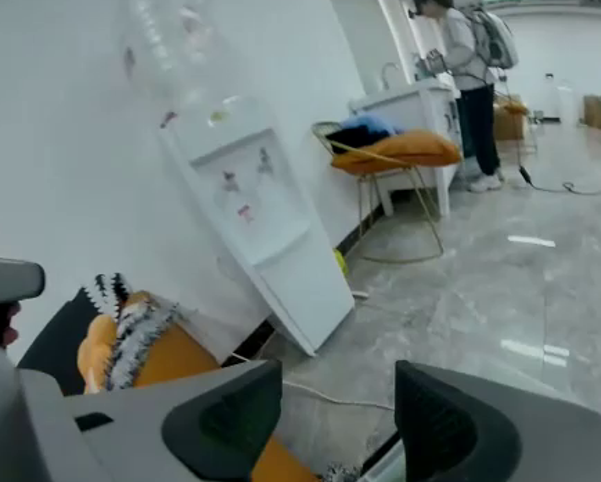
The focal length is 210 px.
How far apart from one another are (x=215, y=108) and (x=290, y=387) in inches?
36.12

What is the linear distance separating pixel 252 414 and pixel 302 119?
1162 millimetres

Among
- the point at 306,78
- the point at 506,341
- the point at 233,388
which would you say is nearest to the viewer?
the point at 233,388

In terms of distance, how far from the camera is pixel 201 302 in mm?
768

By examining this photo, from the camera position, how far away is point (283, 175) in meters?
0.612

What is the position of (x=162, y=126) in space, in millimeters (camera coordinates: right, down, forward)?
(-390, -317, 517)

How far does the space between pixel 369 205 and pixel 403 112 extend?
650mm

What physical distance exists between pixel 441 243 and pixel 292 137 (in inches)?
37.47

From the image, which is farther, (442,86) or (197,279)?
(442,86)

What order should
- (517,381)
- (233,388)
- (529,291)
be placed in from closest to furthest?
(233,388)
(517,381)
(529,291)

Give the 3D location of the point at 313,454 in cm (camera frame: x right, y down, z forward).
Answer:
(0.9, 63.6, 44.8)

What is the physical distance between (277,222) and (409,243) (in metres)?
0.852

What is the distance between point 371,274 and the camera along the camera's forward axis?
1035 millimetres

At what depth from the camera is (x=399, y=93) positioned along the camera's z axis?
985 mm

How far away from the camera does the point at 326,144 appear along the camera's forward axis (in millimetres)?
894

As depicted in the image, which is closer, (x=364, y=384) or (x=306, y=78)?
(x=364, y=384)

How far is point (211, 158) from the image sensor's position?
491 millimetres

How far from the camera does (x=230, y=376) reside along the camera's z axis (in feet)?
0.235

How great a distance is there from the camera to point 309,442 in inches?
19.16

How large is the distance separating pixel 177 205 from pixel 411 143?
911 mm

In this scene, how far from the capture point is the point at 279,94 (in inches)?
35.70

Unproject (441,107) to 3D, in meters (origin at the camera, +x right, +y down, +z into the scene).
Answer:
(0.852, -0.889, 1.042)

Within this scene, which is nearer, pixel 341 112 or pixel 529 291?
pixel 529 291
